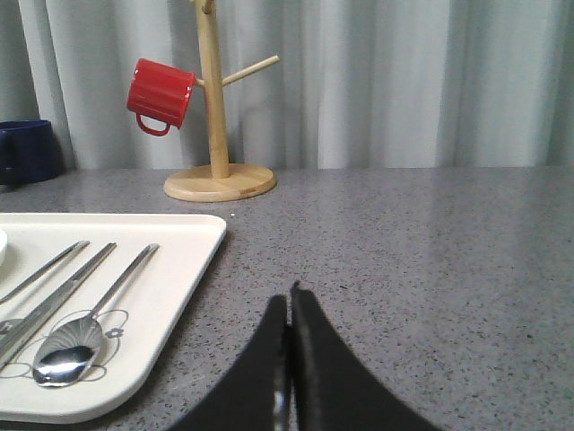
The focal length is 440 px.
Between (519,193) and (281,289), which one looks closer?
(281,289)

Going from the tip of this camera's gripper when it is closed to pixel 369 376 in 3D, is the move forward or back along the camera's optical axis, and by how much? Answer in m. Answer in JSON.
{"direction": "back", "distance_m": 0.041}

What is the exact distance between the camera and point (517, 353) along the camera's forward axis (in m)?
0.265

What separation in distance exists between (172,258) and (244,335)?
0.443 feet

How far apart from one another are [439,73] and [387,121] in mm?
96

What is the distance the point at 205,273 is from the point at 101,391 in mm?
138

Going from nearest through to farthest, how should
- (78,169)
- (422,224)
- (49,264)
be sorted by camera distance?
(49,264) < (422,224) < (78,169)

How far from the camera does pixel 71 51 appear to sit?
649 millimetres

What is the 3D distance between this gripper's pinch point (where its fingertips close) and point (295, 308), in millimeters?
15

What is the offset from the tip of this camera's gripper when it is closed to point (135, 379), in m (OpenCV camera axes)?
(-0.081, 0.059, 0.117)

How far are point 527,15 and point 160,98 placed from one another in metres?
0.489

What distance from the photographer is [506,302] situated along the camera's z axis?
31.8 centimetres

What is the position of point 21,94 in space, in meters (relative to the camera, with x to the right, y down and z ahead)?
(-0.416, -0.175, 0.707)

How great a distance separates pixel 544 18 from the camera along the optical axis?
1.916 ft

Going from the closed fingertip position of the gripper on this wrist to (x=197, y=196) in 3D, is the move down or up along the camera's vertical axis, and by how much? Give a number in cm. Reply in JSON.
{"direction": "up", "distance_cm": 4.3}

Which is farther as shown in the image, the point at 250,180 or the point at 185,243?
the point at 250,180

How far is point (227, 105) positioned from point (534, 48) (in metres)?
0.431

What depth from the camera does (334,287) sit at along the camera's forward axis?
34.2 cm

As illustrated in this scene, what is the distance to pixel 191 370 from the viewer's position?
25.8 cm

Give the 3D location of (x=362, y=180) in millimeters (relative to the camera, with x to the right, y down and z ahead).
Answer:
(109, -35, 615)

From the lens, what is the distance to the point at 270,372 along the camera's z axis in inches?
3.03

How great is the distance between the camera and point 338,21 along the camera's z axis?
0.600 meters

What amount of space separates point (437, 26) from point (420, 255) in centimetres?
36.9

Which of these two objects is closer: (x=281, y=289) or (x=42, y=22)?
(x=281, y=289)

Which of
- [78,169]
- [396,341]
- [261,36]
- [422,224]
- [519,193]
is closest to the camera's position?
[396,341]

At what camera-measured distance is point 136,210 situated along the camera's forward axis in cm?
51.4

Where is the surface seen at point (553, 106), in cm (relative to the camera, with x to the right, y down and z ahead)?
(38.1, -13.9, 63.0)
